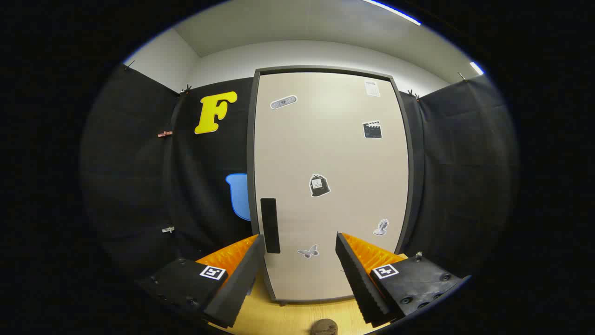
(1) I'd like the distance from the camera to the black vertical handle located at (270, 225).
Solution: Depth: 27.4 centimetres.
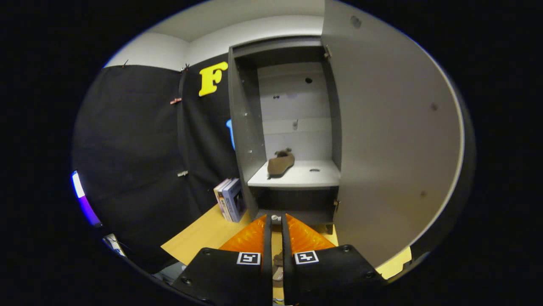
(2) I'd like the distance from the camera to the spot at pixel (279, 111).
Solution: Depth: 64.2 centimetres.
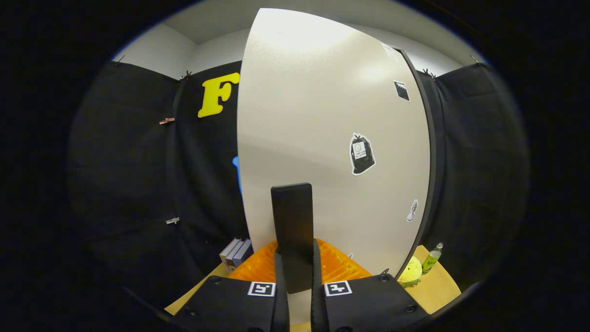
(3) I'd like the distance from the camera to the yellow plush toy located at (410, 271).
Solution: Depth: 36.6 centimetres.
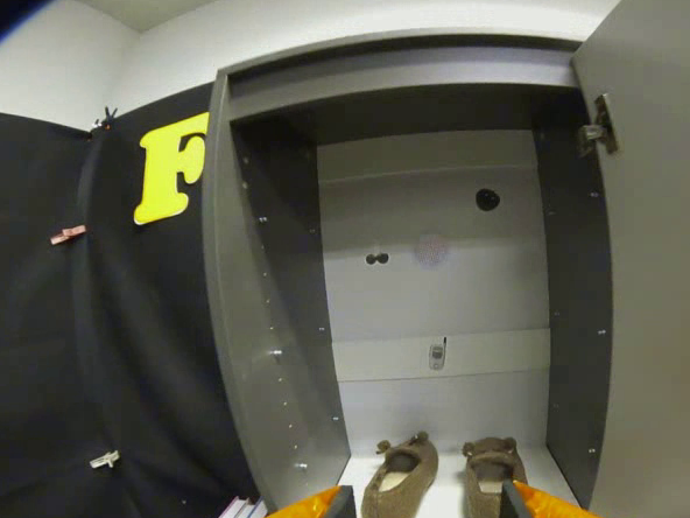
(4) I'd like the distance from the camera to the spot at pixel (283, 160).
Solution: Depth: 45.9 centimetres.
